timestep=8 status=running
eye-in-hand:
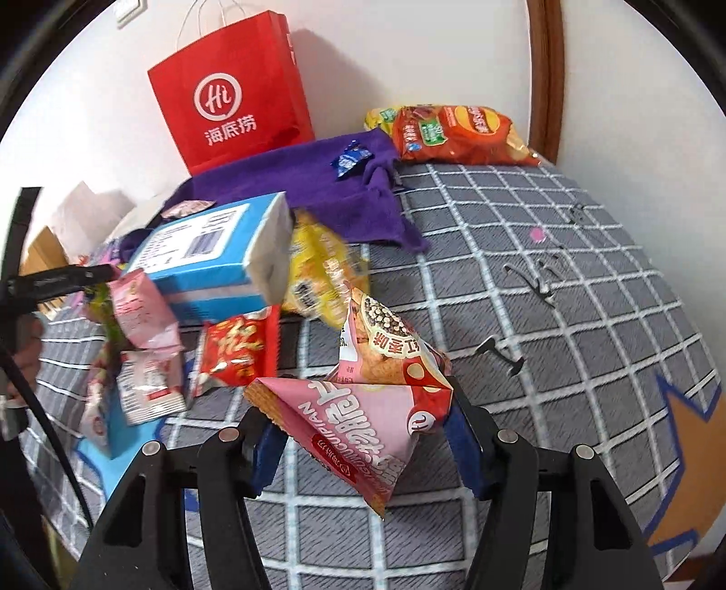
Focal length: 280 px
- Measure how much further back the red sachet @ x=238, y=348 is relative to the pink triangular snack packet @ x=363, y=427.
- 6.9 centimeters.
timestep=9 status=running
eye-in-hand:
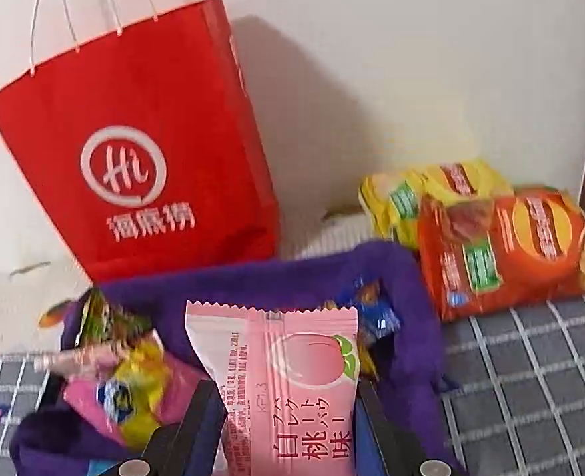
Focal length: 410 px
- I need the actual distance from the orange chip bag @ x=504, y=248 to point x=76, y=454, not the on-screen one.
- 41.3 centimeters.
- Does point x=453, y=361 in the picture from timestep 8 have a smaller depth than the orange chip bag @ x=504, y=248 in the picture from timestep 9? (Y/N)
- Y.
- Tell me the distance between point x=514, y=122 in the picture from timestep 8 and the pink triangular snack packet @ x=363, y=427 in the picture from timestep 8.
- 64.3 centimeters.
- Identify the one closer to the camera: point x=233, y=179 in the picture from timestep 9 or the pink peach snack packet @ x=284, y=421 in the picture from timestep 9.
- The pink peach snack packet @ x=284, y=421 in the picture from timestep 9.
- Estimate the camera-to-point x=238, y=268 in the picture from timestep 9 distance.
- 38.9 centimeters.
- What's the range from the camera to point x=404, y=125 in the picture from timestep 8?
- 30.3 centimeters.
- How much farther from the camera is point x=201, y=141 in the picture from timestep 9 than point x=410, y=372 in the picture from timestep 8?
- 24.8 centimeters.
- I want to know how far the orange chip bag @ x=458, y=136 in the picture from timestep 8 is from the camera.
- 29.2 centimeters.
